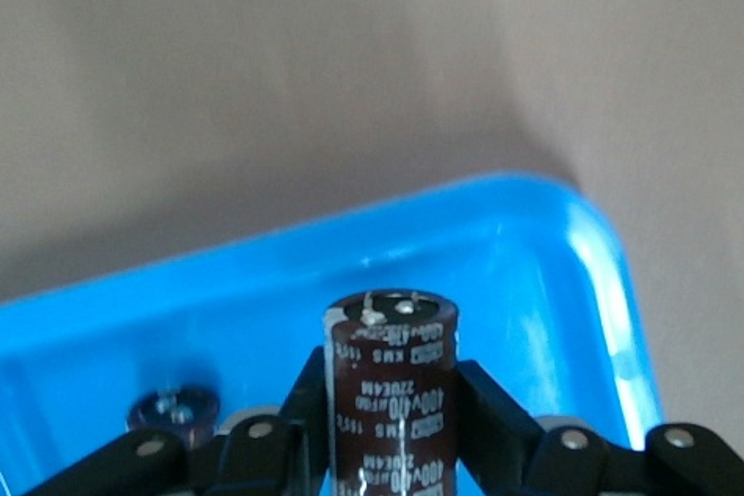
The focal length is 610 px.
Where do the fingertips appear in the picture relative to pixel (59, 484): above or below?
above
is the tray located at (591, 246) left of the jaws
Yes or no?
no
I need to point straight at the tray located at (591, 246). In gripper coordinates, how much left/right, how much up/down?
right: 5.5 cm / up: 4.0 cm
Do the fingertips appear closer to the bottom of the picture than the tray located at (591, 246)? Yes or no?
yes
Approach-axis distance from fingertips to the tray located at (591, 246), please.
1.4 cm
